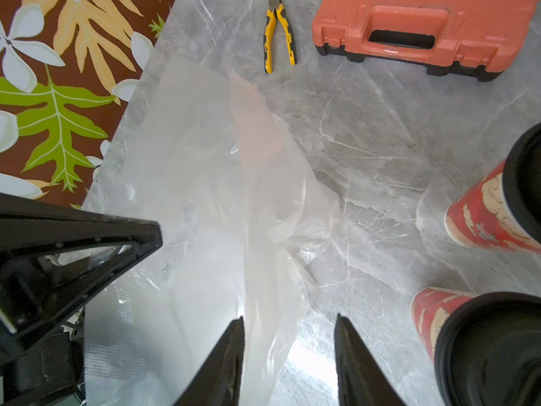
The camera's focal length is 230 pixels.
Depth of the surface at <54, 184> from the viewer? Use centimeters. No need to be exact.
54 cm
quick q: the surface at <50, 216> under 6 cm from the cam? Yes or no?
no
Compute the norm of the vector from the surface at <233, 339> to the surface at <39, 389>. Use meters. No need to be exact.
0.40 m
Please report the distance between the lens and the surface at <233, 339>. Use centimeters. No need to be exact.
8 cm
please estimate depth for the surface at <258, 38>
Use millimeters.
454 mm
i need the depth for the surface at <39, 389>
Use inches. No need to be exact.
12 in
